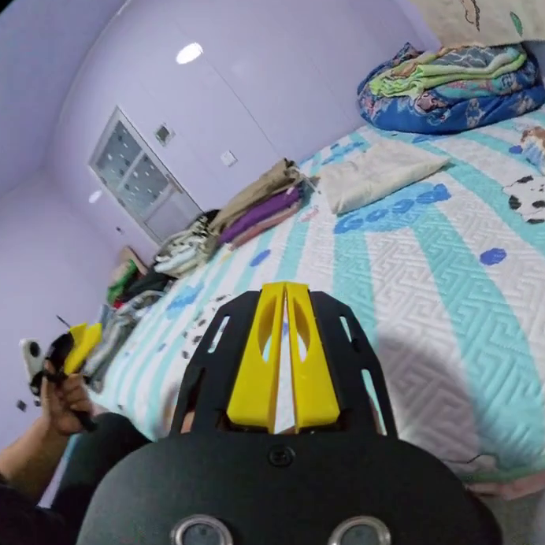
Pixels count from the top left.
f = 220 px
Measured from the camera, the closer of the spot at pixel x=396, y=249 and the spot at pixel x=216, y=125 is the spot at pixel x=396, y=249.
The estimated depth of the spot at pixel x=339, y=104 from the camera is 1.205 m.
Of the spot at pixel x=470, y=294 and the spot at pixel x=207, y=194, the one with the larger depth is the spot at pixel x=207, y=194.
